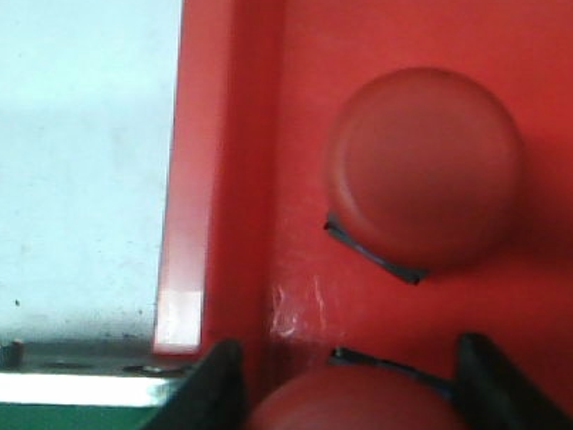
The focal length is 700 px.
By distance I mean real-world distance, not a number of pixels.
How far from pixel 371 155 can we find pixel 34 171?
12.6 cm

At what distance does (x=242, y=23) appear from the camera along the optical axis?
7.40 inches

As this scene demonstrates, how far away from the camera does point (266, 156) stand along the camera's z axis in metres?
0.201

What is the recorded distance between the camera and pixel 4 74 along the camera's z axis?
222 millimetres

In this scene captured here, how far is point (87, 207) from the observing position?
21.4 cm

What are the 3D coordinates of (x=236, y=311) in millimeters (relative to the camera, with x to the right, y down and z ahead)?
(-13, 25, 187)

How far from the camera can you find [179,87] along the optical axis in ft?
0.595

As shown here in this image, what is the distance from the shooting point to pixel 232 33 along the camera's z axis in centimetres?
18.4

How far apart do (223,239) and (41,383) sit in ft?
0.190

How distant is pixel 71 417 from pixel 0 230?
97mm

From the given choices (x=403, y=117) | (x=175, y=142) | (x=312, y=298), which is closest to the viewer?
(x=403, y=117)

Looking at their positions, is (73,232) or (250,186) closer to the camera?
(250,186)

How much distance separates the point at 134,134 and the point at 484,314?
0.381 feet

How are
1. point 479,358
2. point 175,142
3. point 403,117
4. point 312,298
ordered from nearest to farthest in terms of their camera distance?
point 479,358
point 403,117
point 175,142
point 312,298

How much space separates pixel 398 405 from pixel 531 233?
0.381 feet

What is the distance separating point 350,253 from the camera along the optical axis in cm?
20.2

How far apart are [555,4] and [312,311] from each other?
0.117 metres

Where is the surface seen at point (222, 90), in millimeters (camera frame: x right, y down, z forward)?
(-16, -32, 180)

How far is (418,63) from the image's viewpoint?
0.207m

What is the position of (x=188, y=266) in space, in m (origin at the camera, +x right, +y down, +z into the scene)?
(-0.024, 0.012, 0.174)

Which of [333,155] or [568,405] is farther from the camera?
[568,405]

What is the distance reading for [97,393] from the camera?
0.136m

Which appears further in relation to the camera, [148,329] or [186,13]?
[148,329]
